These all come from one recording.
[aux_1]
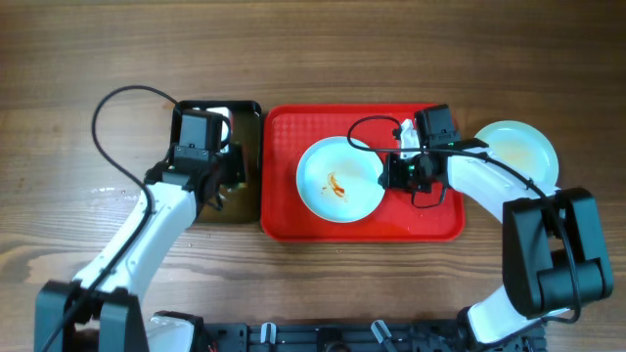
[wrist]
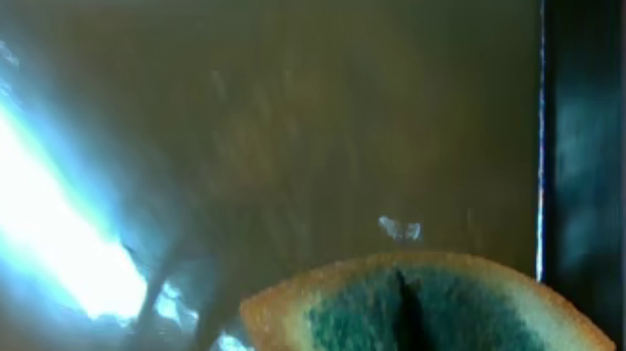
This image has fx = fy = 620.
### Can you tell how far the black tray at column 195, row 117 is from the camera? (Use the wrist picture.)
Roughly 17.5 cm from the viewpoint.

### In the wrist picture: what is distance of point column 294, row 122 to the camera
Approximately 17.4 cm.

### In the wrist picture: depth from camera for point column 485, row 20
17.6 cm, roughly.

